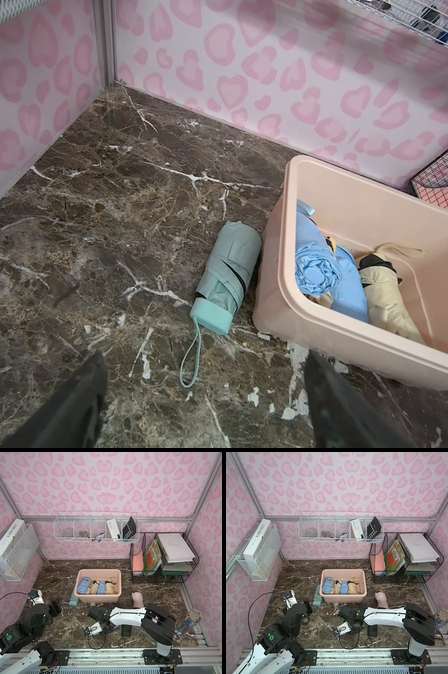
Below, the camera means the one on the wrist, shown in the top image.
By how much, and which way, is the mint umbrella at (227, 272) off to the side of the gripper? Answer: 31 millimeters to the right.
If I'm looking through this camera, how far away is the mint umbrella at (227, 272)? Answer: 345 millimeters.
